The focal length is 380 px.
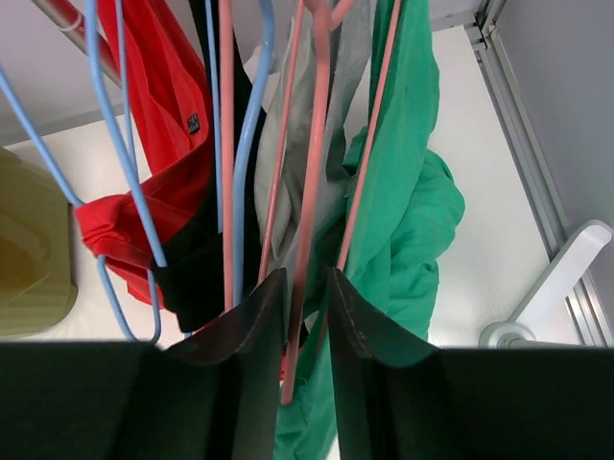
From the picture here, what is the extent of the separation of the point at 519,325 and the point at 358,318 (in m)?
0.415

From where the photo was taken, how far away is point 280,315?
137mm

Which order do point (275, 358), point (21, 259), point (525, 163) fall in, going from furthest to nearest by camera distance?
point (525, 163)
point (21, 259)
point (275, 358)

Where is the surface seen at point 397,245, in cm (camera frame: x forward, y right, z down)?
(40.4, 9.7, 1.2)

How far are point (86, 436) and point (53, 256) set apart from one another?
0.569 meters

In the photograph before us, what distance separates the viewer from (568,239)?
0.476 metres

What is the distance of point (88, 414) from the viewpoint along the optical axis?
0.030 metres

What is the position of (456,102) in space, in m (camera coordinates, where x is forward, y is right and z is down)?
(0.526, 0.209, -0.188)

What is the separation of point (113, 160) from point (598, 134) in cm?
64.8

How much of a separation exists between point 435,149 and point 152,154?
363 mm

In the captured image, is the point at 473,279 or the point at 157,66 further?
the point at 473,279

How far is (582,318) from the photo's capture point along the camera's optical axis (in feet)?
1.484

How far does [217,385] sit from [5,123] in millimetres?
763

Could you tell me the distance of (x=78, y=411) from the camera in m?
0.030

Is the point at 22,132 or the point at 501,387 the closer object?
the point at 501,387

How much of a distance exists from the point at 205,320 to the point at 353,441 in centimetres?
11.5

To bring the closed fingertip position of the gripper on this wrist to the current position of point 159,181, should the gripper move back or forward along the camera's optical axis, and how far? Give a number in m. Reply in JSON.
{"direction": "forward", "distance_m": 0.106}

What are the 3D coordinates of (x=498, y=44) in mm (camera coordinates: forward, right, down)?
(559, 287, -287)

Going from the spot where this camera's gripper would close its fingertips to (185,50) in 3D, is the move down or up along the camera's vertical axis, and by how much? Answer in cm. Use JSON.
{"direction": "up", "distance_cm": 17.9}

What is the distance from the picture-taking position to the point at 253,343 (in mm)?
80

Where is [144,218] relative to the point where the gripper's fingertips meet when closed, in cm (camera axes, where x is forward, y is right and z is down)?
(-0.3, -6.3, -2.4)

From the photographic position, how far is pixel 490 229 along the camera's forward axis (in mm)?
481

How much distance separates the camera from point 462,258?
18.79 inches

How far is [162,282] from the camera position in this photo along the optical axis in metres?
0.161

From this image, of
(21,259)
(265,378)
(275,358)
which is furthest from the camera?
(21,259)

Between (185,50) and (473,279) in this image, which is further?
(473,279)

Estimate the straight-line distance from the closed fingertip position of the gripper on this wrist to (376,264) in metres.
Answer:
0.247
